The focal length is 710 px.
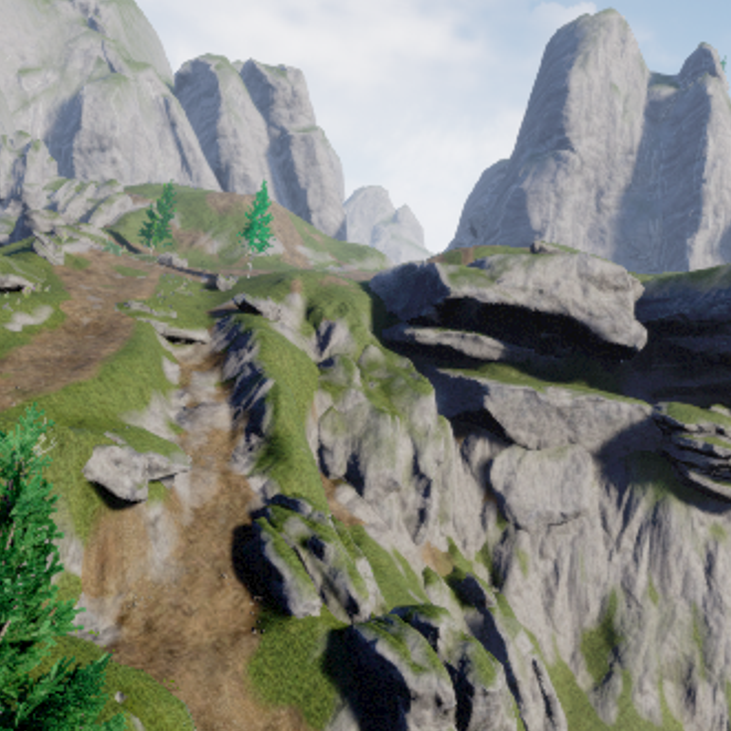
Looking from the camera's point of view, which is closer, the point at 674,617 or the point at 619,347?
the point at 674,617

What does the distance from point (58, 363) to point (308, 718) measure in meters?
26.8

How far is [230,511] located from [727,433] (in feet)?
154

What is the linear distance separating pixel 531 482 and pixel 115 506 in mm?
41173

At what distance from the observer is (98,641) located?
31517 millimetres

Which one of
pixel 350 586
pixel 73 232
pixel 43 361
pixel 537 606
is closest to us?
pixel 350 586

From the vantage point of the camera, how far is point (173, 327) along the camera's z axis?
189 ft

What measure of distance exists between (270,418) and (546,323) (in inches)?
1300

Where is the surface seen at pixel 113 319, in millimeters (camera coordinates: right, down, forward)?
(-20099, -3678, 54837)

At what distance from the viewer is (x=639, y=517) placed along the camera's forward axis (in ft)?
217

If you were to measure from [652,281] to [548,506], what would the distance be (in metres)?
27.1

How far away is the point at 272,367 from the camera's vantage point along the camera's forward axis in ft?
180

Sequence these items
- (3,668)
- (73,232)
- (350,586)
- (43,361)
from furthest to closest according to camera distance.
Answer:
(73,232), (43,361), (350,586), (3,668)

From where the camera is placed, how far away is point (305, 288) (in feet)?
235

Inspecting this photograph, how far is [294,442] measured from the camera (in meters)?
46.4

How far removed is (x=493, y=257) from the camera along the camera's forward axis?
71955mm

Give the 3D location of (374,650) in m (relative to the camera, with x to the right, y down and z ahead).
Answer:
(0.30, 12.66, 31.82)

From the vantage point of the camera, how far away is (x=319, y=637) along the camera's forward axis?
33.8 metres

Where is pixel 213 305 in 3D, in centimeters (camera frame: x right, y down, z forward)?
(-1516, -588, 6865)

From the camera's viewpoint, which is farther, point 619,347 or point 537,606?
point 619,347

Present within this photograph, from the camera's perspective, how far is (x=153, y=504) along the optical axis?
36.5 meters

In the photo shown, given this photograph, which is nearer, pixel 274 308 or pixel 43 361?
pixel 43 361

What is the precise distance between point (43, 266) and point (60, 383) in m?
27.9
